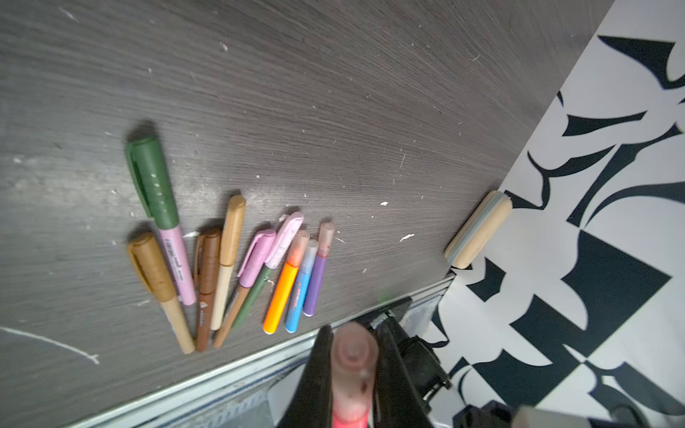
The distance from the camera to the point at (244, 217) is 19 centimeters.
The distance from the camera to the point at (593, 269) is 48 centimeters.
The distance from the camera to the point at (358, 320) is 44 centimeters.
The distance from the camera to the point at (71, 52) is 11 centimeters.
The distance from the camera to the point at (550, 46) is 37 centimeters.
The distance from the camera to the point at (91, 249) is 15 centimeters.
